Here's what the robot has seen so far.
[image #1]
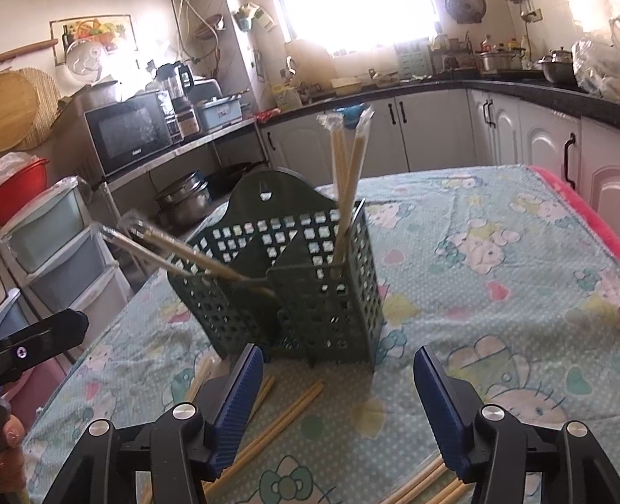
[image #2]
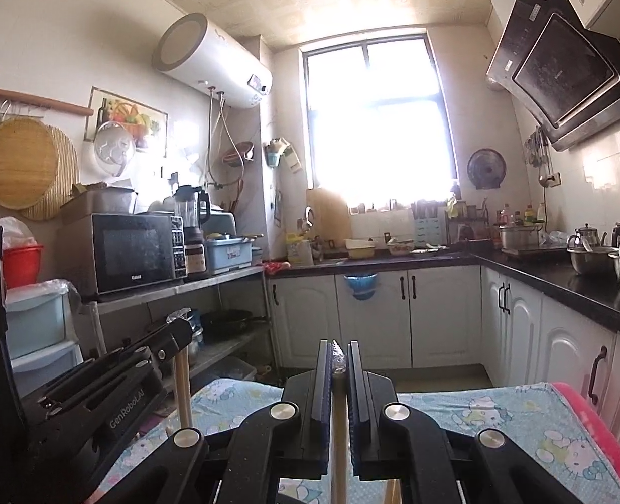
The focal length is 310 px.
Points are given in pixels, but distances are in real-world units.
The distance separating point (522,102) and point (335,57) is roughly 175.9 cm.
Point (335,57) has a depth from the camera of 240.6 cm.
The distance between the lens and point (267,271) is 184.2 cm.
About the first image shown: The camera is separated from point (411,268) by 35.0 cm.
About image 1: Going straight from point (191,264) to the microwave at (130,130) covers 102.8 cm.
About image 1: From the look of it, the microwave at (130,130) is 98.5 cm from the camera.
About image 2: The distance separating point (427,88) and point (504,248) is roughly 157.6 cm.
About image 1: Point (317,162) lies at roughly 186.4 cm from the camera.
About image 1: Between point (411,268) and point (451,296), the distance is 7.2 cm.
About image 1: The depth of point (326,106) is 166.0 cm.
